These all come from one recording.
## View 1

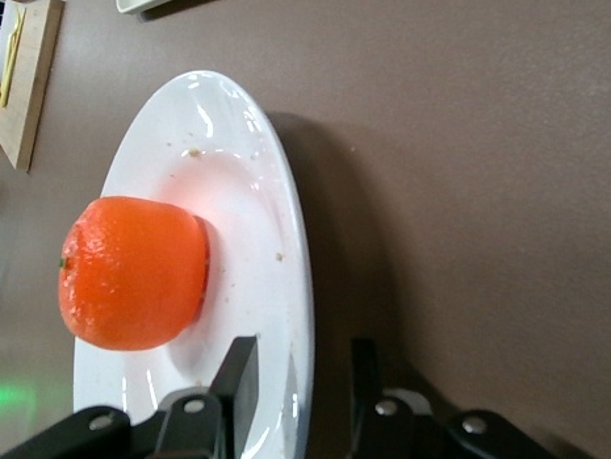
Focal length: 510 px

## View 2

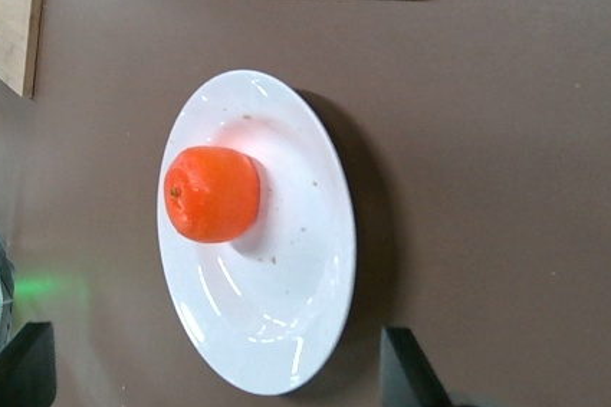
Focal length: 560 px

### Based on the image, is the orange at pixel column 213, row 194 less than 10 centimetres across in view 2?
Yes.

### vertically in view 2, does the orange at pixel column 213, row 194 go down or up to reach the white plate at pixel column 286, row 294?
Down.

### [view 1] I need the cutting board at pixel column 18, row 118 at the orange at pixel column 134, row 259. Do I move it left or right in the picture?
Right.

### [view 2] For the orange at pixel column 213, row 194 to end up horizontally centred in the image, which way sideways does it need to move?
Right.

